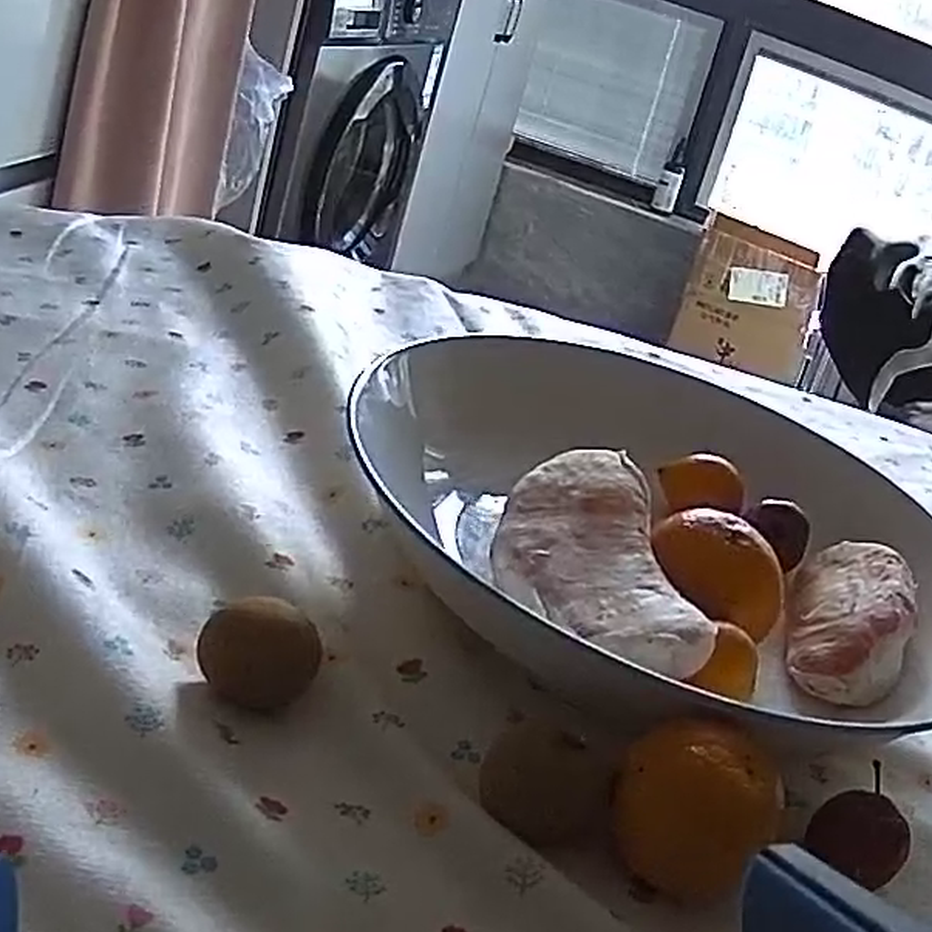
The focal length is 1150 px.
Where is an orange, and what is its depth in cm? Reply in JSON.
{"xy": [700, 796], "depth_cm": 22.6}
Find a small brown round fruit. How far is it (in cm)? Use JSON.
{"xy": [261, 649], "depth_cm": 25.2}
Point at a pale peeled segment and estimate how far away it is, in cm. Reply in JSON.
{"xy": [571, 546], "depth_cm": 30.1}
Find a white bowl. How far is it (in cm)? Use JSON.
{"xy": [452, 419], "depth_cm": 35.9}
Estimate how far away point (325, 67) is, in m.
1.616
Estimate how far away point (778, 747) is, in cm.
25.8
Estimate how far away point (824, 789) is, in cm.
28.7
